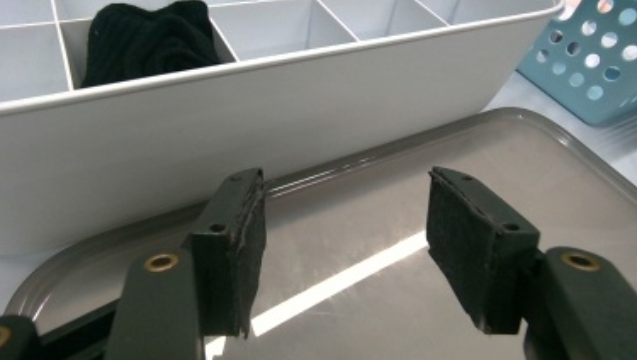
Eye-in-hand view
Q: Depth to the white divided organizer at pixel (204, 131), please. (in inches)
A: 5 in
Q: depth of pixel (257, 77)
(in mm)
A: 122 mm
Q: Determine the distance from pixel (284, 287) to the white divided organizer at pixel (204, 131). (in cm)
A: 7 cm
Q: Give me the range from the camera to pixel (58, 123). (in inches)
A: 4 in
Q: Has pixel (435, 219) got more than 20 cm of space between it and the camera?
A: no
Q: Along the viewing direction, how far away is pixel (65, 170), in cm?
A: 11 cm
